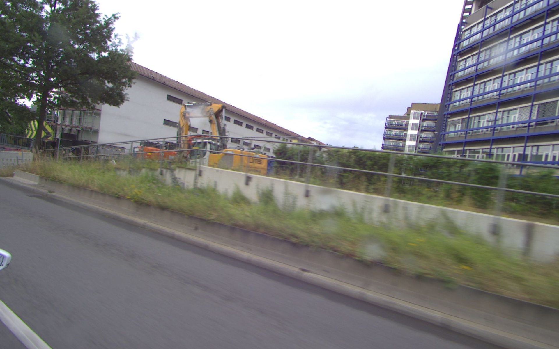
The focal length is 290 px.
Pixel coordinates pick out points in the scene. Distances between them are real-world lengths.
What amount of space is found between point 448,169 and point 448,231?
534 cm

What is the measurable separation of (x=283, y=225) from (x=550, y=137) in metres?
31.7

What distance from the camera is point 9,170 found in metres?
13.3

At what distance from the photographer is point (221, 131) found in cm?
2009

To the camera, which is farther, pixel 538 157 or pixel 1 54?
pixel 538 157

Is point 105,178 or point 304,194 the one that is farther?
point 105,178

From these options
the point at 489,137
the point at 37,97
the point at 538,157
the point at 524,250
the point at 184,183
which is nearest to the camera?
the point at 524,250

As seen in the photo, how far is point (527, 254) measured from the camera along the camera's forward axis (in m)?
5.05

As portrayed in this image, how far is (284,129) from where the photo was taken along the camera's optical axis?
2998 inches

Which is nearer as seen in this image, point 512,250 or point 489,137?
point 512,250

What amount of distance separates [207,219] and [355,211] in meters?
3.36

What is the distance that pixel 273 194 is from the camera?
316 inches

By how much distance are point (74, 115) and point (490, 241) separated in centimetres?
4310

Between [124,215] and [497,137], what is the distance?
35310 mm

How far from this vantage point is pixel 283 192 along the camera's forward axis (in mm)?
7928

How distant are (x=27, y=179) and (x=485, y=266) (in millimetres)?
15998

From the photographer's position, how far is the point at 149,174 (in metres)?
10.7

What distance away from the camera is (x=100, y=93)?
15096 mm

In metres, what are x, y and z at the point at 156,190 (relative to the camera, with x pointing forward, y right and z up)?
(8.22, -3.56, -0.23)

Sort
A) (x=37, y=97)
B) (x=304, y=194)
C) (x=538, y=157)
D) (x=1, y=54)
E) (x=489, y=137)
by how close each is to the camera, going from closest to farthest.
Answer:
(x=304, y=194) < (x=1, y=54) < (x=37, y=97) < (x=538, y=157) < (x=489, y=137)

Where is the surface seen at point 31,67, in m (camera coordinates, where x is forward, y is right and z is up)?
(14.94, -12.96, 5.74)

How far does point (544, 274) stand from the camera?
177 inches

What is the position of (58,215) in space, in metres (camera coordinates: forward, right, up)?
(7.08, -5.49, -0.80)
